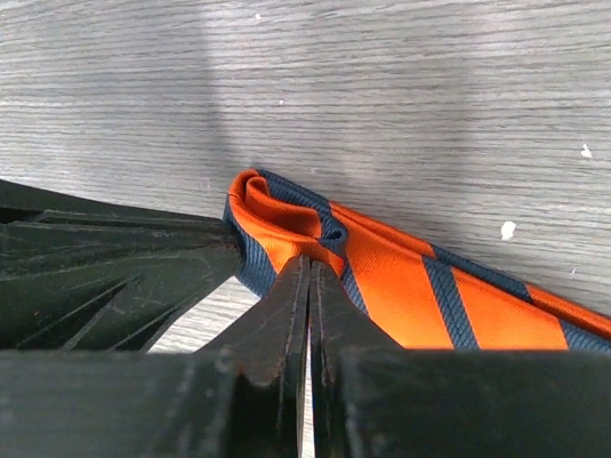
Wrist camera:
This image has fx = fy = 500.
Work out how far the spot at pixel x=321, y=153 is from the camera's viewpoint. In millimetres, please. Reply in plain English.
Roughly 156 millimeters.
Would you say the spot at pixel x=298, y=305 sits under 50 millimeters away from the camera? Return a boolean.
False
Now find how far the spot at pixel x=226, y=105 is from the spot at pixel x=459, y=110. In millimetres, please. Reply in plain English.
Approximately 75 millimeters.
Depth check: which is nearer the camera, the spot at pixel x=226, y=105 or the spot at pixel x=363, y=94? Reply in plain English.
Looks like the spot at pixel x=363, y=94.
